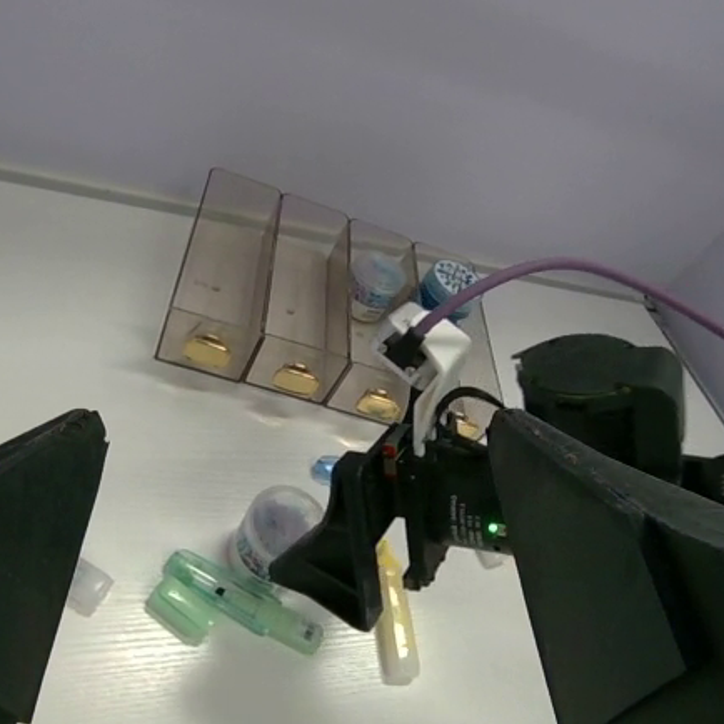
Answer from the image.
Prompt: Along the line the hand is pointing, how far ahead of the fingertips does the yellow marker at (x=394, y=633) lie?
[1] 1.2 in [2] 2.2 in [3] 7.2 in [4] 4.0 in
Response: [2]

Prompt: Which way to the yellow marker at (x=394, y=633) from the tool tip, left or right?
[1] right [2] left
Response: [1]

